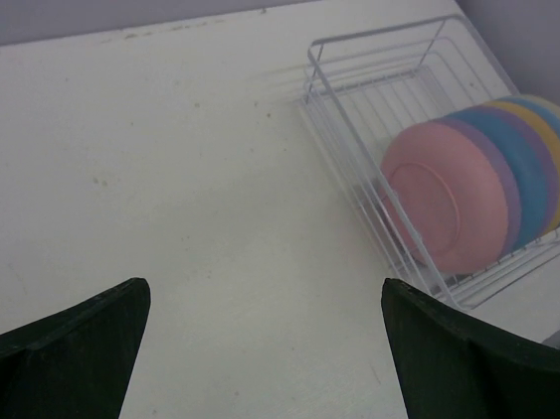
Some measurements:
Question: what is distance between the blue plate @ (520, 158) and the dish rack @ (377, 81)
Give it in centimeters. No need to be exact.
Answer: Close to 33 cm.

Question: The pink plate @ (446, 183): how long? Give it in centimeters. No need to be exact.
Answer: Around 18 cm long.

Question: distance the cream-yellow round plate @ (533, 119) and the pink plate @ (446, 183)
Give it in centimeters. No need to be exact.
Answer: Estimated: 14 cm.

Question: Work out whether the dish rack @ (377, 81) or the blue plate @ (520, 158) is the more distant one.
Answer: The farther one is the dish rack.

